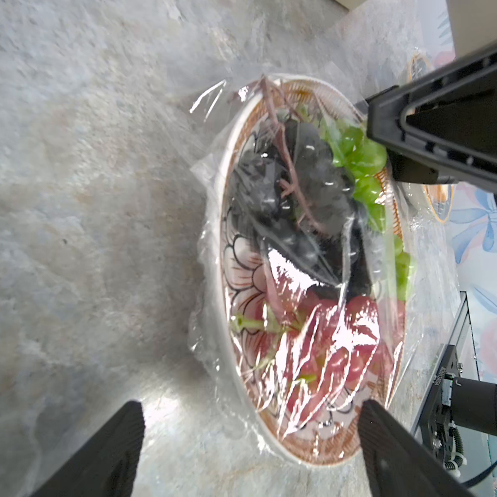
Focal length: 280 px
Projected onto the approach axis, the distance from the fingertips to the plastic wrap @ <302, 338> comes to 0.03 m.
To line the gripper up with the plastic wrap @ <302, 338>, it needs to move 0.02 m right.
